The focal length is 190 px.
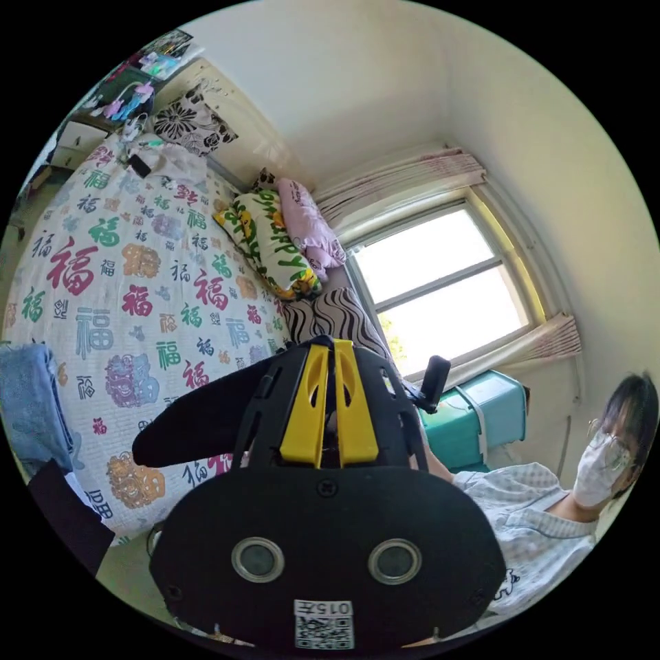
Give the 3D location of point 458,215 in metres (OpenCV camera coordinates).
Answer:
(1.389, -1.332, 1.601)

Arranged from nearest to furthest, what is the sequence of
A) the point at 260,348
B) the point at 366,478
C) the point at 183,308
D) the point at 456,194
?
the point at 366,478 → the point at 183,308 → the point at 260,348 → the point at 456,194

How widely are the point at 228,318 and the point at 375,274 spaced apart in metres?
1.55

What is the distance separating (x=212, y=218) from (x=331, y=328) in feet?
3.90

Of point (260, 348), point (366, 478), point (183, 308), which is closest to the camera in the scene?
point (366, 478)

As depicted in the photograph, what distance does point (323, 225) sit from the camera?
144.0cm

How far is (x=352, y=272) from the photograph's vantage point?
1890 mm

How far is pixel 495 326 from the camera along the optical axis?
1.41 m

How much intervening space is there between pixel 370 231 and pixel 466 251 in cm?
105.7

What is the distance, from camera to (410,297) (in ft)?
5.87

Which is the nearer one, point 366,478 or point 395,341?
point 366,478

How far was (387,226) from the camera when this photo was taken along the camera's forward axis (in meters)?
1.90

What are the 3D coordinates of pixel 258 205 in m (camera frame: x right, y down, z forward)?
(-0.565, -1.004, 1.212)

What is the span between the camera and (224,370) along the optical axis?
31.60 inches

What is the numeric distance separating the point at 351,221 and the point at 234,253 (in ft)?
3.92

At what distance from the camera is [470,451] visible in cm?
81.5

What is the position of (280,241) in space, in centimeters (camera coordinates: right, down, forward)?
(-38.3, -69.2, 128.1)

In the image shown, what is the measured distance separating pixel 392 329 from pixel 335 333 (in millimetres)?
693

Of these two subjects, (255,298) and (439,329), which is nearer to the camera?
(255,298)

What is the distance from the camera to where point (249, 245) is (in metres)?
1.26

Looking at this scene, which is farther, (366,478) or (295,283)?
(295,283)

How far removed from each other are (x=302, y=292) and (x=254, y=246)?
587mm

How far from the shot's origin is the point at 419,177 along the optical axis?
1.37 m
